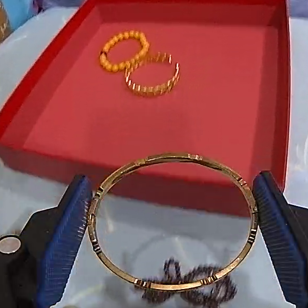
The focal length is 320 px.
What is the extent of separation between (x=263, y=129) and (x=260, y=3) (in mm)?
157

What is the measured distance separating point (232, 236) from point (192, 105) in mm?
130

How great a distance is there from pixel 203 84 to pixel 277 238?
0.24m

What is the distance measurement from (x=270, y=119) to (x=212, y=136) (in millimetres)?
54

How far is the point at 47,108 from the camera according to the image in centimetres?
32.9

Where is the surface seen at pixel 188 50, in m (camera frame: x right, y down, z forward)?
(0.038, -0.113, 0.343)

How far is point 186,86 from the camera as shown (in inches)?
12.26

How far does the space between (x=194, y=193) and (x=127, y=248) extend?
66mm

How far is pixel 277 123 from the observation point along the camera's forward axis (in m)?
0.26

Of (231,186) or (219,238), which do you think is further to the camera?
(219,238)

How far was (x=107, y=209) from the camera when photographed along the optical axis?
0.25 m

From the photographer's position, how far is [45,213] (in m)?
0.10

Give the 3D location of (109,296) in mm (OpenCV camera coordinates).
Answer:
(-32, 101, 213)

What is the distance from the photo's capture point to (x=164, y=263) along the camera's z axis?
8.66 inches

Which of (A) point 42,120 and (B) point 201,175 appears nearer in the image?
(B) point 201,175

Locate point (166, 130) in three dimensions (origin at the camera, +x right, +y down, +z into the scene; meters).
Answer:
(0.011, -0.020, 0.285)

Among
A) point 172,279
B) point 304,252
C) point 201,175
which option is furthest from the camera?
point 201,175

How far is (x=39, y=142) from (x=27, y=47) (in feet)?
0.59

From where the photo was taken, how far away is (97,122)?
306 millimetres

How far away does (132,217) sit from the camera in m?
0.24

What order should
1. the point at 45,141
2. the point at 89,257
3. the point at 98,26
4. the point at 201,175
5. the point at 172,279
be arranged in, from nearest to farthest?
1. the point at 172,279
2. the point at 89,257
3. the point at 201,175
4. the point at 45,141
5. the point at 98,26

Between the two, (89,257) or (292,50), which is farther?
(292,50)

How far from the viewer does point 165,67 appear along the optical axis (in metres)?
0.33
